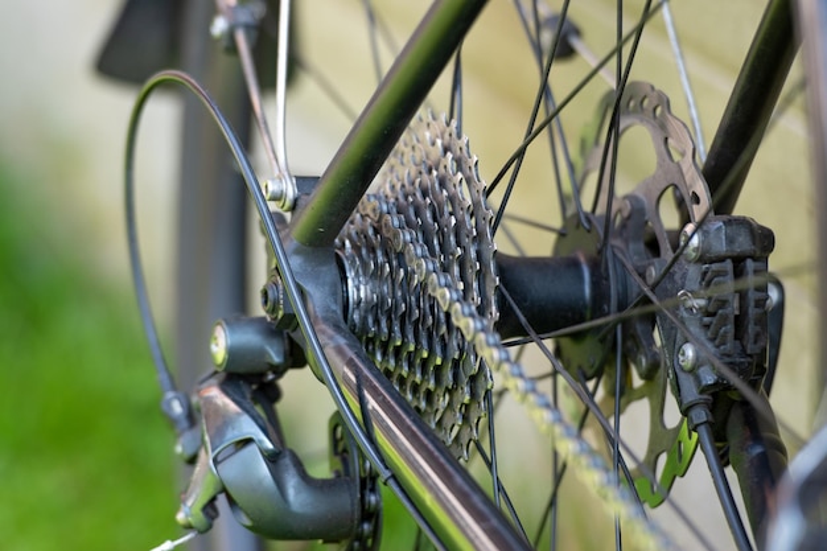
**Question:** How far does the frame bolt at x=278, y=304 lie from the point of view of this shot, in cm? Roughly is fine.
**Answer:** 70 cm

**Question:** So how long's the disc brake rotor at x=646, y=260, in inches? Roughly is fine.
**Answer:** 6 in

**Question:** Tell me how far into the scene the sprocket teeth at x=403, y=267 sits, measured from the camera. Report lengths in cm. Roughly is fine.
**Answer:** 69 cm

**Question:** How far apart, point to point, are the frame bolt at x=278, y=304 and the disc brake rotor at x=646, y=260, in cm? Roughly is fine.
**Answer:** 14 cm

